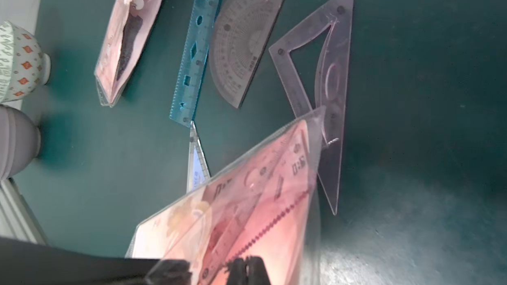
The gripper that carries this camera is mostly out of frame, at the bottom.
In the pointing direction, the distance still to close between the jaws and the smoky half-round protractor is 16.4 cm.
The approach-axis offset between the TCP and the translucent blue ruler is 19.7 cm.
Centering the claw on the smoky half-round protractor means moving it 0.4 cm to the right and 4.4 cm up.
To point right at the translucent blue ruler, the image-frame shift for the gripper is up.
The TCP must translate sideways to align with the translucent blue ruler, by 3.5 cm to the left.
